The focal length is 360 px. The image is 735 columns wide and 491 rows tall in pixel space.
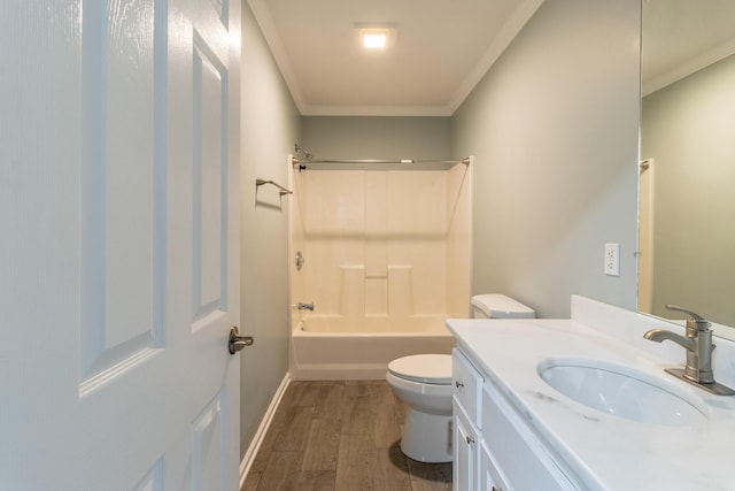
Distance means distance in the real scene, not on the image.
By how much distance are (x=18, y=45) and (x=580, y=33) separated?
1.77 meters

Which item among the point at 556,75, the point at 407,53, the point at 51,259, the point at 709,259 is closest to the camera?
the point at 51,259

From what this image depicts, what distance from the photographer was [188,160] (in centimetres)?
71

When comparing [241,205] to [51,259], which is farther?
[241,205]

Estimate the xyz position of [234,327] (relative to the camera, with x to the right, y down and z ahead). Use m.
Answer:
(-0.37, 0.23, 0.99)

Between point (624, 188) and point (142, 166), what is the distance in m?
1.41

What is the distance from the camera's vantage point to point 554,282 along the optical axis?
1.67m

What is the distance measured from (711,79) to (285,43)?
2171mm

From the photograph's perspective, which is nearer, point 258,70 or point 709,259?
point 709,259

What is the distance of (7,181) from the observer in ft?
1.17

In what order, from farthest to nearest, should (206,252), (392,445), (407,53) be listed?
(407,53), (392,445), (206,252)

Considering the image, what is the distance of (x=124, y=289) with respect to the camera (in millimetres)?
529

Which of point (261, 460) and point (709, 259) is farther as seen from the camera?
point (261, 460)

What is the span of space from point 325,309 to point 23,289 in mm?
3262

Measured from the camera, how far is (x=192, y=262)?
0.73 meters

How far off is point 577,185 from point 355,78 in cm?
197

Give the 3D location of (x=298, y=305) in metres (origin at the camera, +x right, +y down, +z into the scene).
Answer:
(-0.58, 0.50, 3.00)

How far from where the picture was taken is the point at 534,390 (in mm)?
799

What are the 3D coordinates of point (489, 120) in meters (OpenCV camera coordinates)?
(0.86, -0.88, 2.52)

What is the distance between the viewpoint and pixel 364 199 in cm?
362

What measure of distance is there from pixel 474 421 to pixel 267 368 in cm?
153

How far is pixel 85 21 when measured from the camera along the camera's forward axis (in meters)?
0.45

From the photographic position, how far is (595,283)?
4.54 feet
